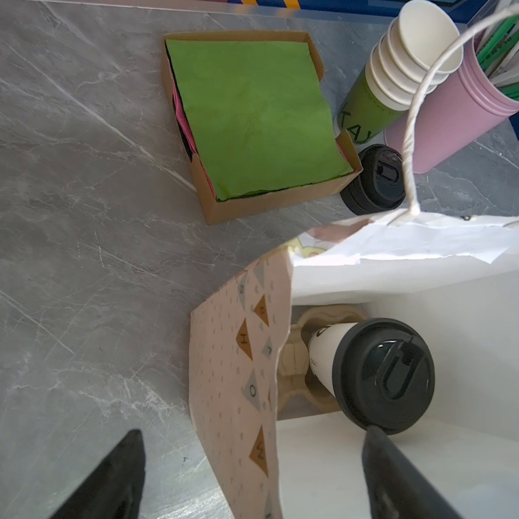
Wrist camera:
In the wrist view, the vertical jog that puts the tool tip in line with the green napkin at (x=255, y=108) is 3.3 inches up.
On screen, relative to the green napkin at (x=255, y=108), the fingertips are lower.
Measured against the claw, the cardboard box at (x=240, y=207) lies left.
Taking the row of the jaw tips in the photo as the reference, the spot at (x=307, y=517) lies below it.
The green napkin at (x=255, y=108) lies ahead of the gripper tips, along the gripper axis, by 14.6 inches.
